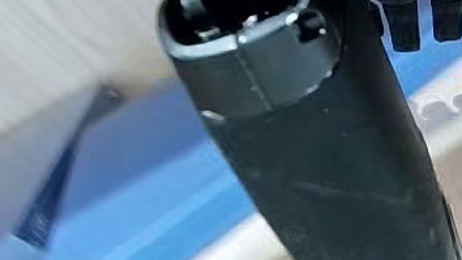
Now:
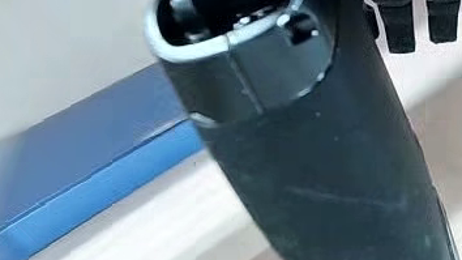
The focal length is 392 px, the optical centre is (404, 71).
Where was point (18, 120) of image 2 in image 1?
[35, 94]
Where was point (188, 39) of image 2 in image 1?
on the gripper
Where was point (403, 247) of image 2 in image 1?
on the gripper
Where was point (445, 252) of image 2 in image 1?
on the gripper
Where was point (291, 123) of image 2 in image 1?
on the gripper
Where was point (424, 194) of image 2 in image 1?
on the gripper
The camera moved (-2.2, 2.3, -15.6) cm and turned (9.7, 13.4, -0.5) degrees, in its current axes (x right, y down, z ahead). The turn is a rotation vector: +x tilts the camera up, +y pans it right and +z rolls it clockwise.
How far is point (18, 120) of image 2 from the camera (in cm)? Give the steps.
In image 1: (35, 94)
Lens distortion: small
Without the rotation = (35, 94) rotated by (-9.7, -13.4, 0.5) degrees = (-210, 177)
Disparity in x = -210 - 18 = -228 px
Pixels from centre = -210 - 404 = -614 px
Depth = (focal length * move right - pixels from centre * move ahead) / disparity = (392 * (-2.2) - (-614) * (-15.6)) / (-228) = (-862.4 - 9578.4) / (-228) = -10440.8 / (-228) = 45.8 cm
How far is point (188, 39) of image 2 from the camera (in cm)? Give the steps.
In image 1: it moves with the camera, so can't triangulate
Depth by eye ≈ 5.8 cm
